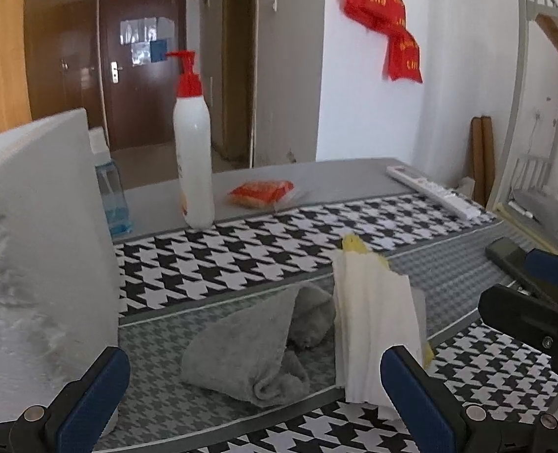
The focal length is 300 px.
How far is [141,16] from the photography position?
262.3 cm

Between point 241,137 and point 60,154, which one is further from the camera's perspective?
point 241,137

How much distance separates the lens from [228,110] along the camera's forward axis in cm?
261.9

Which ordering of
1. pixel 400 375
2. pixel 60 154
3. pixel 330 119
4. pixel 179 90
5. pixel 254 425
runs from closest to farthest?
pixel 400 375, pixel 60 154, pixel 254 425, pixel 179 90, pixel 330 119

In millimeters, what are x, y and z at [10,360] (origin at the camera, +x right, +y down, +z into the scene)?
(-109, 52, 78)

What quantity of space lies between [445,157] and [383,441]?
212.8 centimetres

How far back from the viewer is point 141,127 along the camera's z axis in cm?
329.4

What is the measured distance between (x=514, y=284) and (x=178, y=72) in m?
3.780

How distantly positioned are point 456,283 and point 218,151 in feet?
9.975

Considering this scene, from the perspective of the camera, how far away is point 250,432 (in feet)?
0.481

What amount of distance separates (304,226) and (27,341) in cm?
30.7

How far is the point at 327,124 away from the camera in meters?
1.382

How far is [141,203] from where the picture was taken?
392 millimetres

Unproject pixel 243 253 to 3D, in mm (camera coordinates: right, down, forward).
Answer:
(-36, 27, 304)

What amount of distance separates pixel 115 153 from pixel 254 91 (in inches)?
84.86

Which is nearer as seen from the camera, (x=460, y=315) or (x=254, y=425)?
(x=254, y=425)

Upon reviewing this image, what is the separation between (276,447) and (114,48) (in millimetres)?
3852

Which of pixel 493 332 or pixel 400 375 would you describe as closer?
pixel 400 375

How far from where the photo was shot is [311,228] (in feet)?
1.163

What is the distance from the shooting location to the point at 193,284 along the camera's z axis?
0.258 meters

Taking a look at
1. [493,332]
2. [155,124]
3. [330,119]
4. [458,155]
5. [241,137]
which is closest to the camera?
[493,332]

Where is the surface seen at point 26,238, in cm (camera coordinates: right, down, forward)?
(-9.3, 0.2, 8.4)

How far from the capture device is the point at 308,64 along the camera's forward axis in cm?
132.5
